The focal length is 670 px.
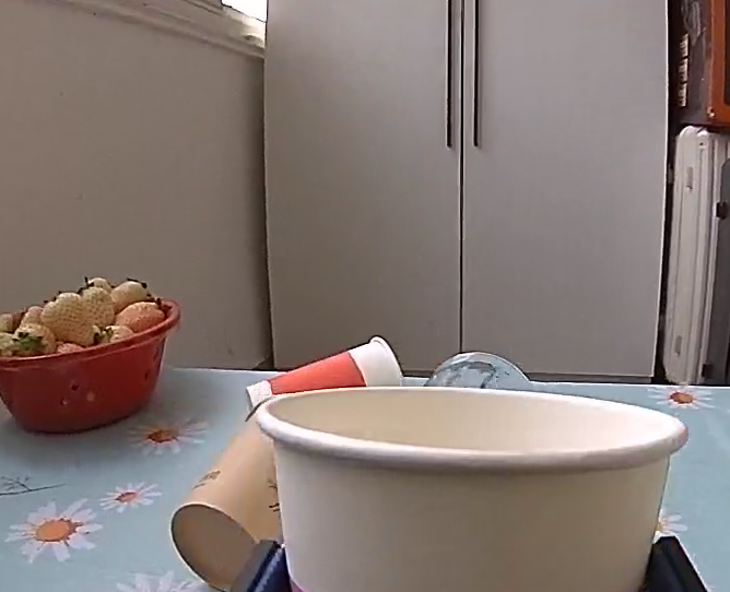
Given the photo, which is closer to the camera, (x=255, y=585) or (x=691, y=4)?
(x=255, y=585)

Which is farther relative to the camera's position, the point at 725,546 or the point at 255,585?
the point at 725,546

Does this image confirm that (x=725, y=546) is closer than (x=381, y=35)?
Yes

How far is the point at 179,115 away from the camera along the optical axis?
4.366 feet

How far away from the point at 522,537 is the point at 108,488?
37.5 centimetres

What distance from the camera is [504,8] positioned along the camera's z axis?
1.510m

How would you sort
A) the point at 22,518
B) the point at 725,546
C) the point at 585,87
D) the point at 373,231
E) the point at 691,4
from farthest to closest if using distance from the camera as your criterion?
the point at 373,231 → the point at 585,87 → the point at 691,4 → the point at 22,518 → the point at 725,546

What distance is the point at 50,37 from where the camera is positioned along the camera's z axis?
35.07 inches

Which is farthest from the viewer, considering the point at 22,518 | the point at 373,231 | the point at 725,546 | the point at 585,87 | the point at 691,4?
the point at 373,231

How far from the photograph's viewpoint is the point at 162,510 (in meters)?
0.363

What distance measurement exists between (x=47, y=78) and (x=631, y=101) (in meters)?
1.264

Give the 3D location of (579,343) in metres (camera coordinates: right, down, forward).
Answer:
(0.543, 0.115, 1.642)

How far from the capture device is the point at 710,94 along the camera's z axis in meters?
1.217

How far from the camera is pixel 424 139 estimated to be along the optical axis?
5.311 ft

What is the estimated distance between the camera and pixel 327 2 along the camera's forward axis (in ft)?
5.229

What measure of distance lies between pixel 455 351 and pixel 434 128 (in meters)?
0.568

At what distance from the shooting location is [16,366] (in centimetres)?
43.0

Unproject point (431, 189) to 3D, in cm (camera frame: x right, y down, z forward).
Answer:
(15.8, -26.4, 163.9)

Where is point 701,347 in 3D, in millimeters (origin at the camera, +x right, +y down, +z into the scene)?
(746, 103, 1365)

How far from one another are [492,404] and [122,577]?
24.7 cm

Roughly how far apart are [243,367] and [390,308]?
405 mm

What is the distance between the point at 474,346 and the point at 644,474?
64.40 inches

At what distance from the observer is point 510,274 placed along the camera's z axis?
5.392 ft
